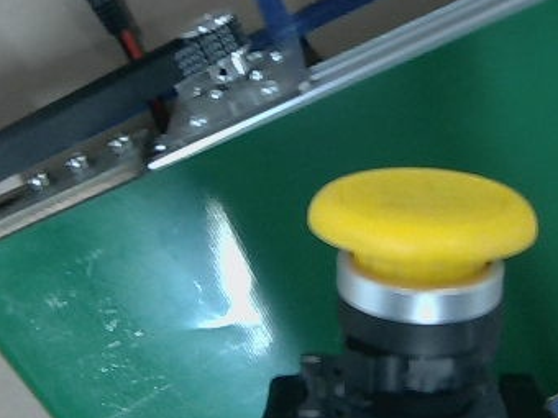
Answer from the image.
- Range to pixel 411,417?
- ~5.1 in
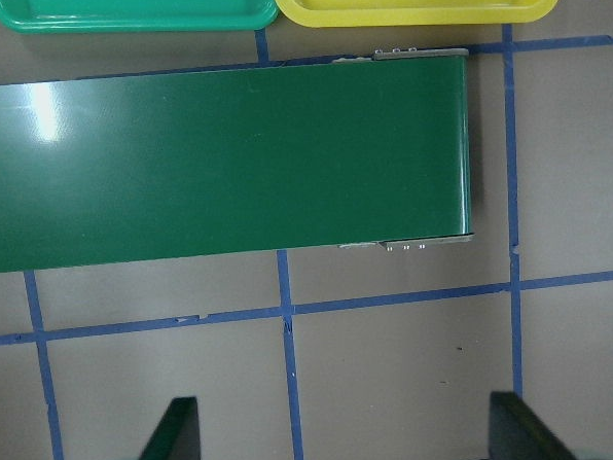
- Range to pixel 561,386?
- ~20.3 in
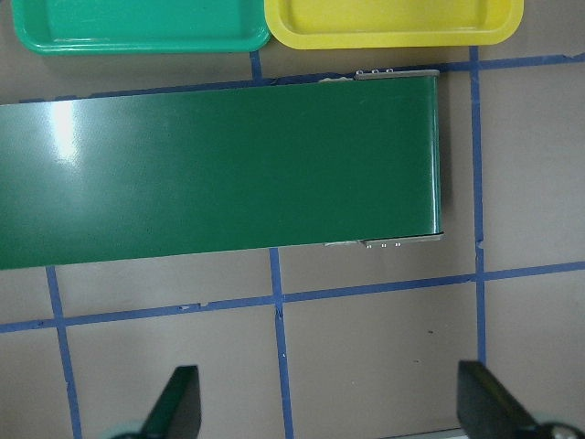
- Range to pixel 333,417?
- ~20.2 in
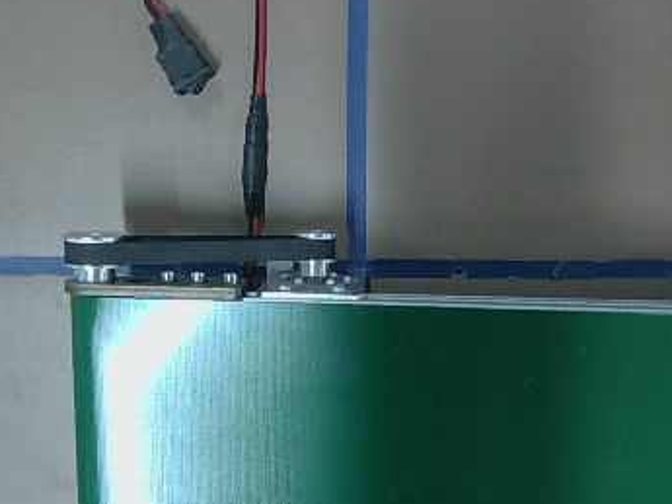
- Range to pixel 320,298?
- ~16.1 in
